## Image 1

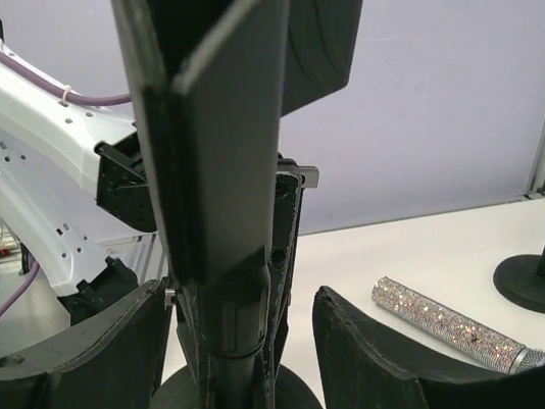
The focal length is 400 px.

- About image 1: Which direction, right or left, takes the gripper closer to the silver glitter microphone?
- Right
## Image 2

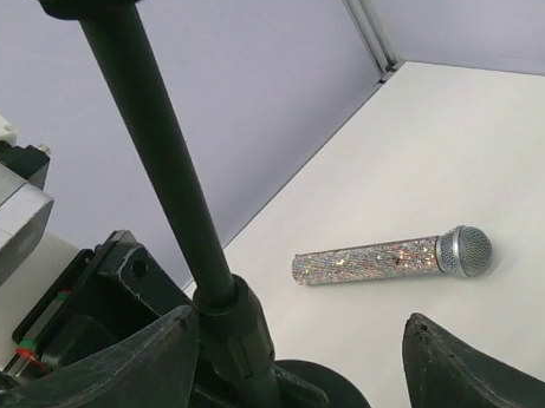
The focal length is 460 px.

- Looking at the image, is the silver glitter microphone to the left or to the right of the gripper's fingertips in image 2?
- Right
